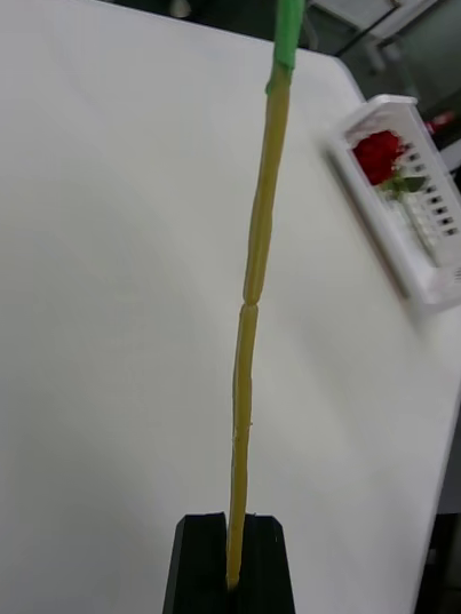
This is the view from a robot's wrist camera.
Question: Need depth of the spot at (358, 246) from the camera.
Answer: approx. 72.3 cm

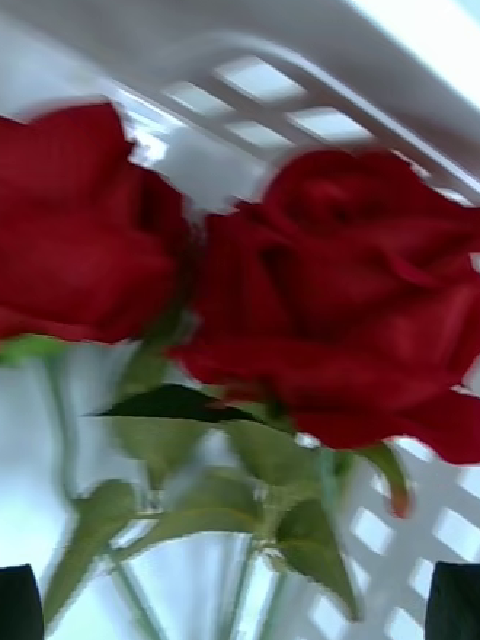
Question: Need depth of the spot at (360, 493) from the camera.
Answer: approx. 28.8 cm

